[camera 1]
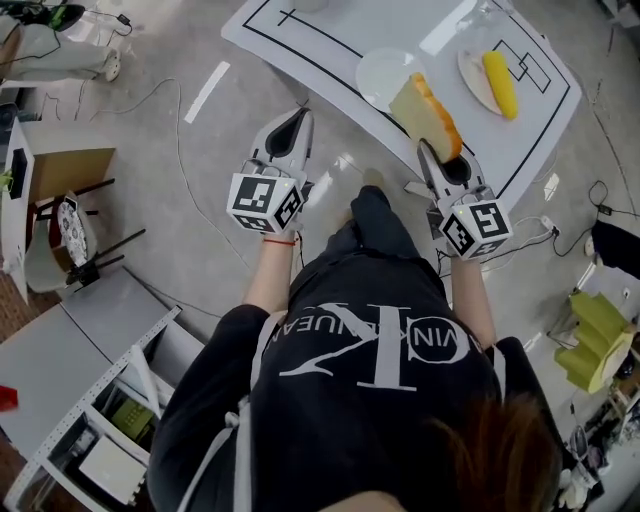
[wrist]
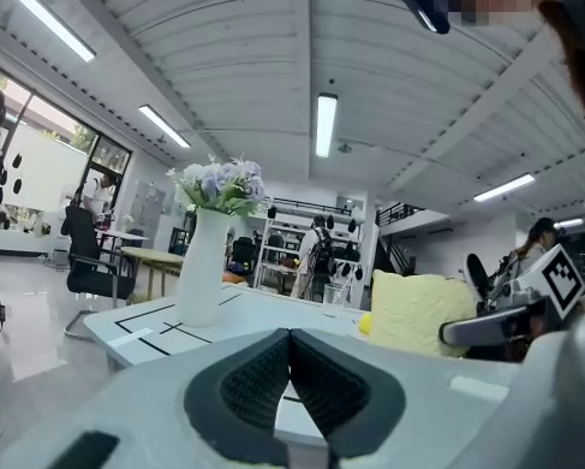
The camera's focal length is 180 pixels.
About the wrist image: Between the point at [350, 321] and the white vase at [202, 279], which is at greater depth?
The point at [350, 321].
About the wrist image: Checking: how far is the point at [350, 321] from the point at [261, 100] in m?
2.76 meters.
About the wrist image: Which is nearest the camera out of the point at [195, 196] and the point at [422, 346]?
The point at [422, 346].
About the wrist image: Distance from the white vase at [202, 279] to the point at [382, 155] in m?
3.52 meters.
